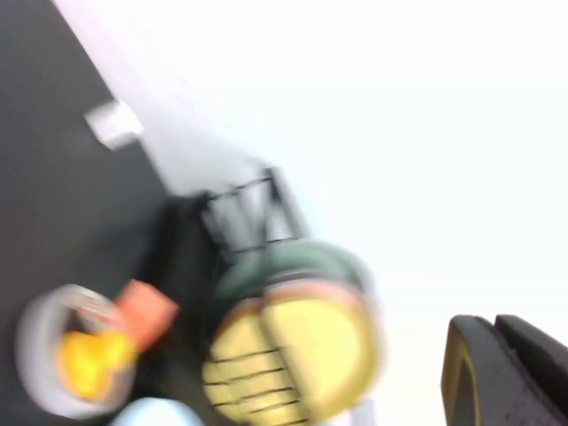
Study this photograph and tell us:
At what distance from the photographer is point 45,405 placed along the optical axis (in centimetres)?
36.7

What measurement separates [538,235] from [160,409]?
59.5 centimetres

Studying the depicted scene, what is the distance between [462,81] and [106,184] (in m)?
0.449

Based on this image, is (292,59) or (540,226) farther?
(540,226)

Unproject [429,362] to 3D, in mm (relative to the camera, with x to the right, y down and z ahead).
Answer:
(249, 239, 906)

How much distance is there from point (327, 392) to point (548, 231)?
0.415 m

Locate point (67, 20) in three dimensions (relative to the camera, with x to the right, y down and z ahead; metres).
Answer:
(-0.245, -0.230, 0.622)

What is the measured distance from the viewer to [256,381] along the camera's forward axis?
0.605m

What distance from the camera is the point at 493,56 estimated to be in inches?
26.24

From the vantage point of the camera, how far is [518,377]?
0.085 m

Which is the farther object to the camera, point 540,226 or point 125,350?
point 540,226

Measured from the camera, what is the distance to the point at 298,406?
616 mm

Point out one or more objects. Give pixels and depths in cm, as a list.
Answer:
- rack (239, 213): 76.0 cm

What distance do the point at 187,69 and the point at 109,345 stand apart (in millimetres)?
375

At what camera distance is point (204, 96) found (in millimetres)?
674

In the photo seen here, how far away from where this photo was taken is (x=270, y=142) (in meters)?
0.708

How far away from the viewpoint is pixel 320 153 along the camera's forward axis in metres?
0.719

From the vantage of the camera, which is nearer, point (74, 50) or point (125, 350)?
point (125, 350)
